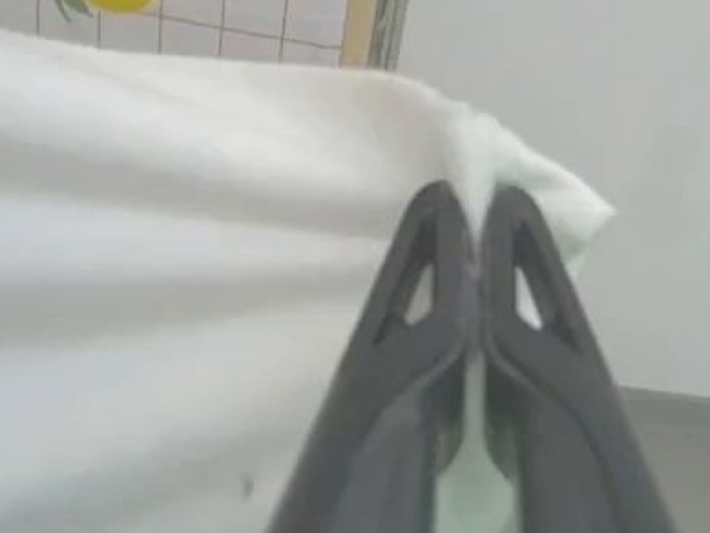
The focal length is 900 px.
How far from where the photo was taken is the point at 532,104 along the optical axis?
79.3 cm

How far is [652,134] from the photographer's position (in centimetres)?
80.1

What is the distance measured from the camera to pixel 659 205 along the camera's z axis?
0.840m

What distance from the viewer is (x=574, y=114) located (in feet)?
2.617

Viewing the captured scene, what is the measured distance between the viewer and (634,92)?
0.780 m

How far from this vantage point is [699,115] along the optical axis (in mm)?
787

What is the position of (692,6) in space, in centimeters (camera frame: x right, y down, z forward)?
(29.3, -22.2, 73.1)

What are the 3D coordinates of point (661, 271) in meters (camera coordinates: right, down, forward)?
(0.307, 0.006, 0.883)

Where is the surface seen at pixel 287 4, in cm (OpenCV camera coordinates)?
(-4.8, -18.5, 62.4)

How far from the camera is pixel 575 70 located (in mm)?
773

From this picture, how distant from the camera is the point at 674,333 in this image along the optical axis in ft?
3.029

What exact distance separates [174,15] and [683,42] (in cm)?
43.4

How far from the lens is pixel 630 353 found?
93.9 centimetres
